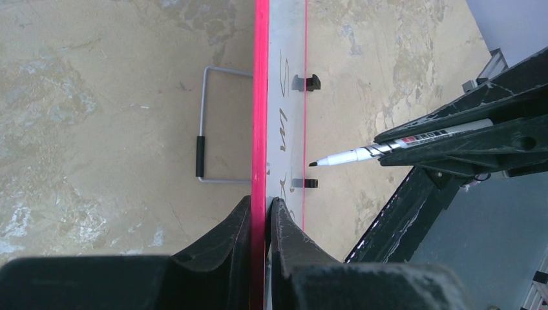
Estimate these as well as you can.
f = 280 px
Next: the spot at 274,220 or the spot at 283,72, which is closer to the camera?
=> The spot at 274,220
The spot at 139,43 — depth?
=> About 33.3 centimeters
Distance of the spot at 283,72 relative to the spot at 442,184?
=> About 53.6 centimeters
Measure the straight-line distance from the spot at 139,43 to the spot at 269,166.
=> About 29.9 centimeters
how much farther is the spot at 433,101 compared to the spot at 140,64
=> About 24.0 centimeters
